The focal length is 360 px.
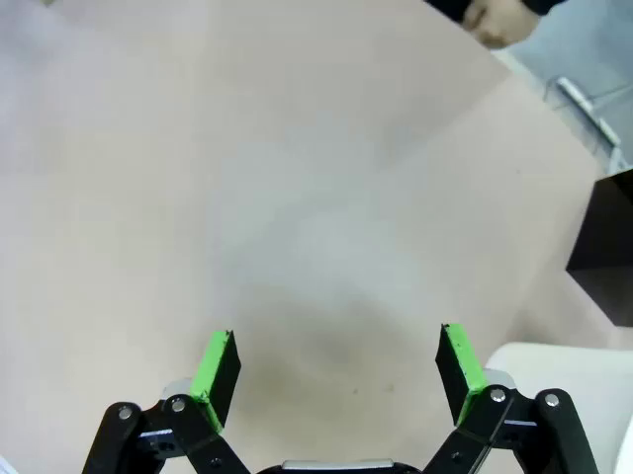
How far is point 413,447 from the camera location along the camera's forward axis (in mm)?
248

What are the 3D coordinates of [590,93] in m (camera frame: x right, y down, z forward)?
(1.474, -0.812, 1.401)

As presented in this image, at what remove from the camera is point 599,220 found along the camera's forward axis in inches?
10.33

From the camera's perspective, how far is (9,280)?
221mm

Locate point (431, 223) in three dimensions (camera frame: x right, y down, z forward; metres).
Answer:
(0.088, -0.016, 0.266)

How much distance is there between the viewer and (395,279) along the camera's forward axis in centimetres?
25.9

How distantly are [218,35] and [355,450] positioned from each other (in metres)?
0.35

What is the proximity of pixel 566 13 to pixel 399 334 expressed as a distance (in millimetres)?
2358

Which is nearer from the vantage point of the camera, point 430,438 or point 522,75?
point 430,438

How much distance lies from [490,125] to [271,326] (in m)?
0.25

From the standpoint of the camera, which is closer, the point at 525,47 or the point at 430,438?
the point at 430,438

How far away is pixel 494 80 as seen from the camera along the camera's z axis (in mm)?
290

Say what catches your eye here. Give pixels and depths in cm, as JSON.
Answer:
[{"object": "black box", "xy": [609, 247], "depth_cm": 23.6}]

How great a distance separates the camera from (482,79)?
28.8cm

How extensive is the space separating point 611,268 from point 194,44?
0.39 metres

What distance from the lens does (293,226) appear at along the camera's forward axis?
0.25 m

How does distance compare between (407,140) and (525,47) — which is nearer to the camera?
(407,140)

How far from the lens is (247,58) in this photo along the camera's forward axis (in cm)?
26.2
